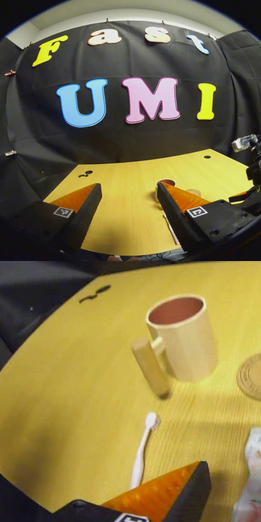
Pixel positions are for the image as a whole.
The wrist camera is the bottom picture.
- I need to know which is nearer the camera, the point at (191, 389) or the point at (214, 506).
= point at (214, 506)
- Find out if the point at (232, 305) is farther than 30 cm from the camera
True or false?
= true
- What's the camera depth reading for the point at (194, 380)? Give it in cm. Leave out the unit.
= 33
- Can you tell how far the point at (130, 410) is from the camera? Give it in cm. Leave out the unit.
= 35
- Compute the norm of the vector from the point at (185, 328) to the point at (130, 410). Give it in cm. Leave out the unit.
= 15
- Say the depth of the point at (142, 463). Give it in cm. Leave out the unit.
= 28
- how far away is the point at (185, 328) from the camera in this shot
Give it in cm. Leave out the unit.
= 27
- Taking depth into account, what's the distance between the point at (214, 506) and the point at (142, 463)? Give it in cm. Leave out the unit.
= 10
